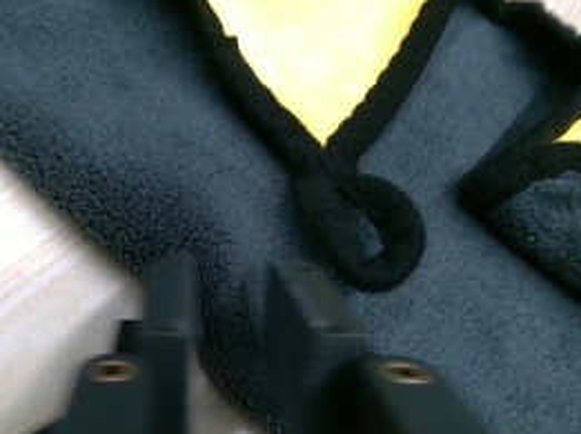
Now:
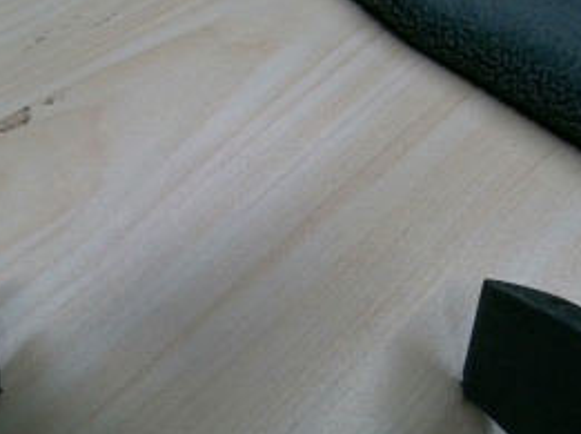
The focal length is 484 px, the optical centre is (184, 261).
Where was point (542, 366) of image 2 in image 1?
on the gripper
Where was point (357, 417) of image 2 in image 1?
out of view
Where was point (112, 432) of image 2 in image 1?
out of view
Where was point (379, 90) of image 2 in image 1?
out of view
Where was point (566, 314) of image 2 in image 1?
on the gripper
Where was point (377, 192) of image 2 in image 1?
out of view
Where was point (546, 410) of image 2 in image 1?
on the gripper
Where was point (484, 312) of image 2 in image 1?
on the gripper
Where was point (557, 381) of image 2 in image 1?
on the gripper
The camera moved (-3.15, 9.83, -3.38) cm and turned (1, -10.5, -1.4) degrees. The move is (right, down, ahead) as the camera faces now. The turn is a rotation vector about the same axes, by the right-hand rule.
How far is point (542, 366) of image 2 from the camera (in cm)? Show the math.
In image 1: it moves with the camera, so can't triangulate
Depth ≈ 7.1 cm
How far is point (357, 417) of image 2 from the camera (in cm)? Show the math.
In image 1: out of view, so can't triangulate
Depth ≈ 9.3 cm
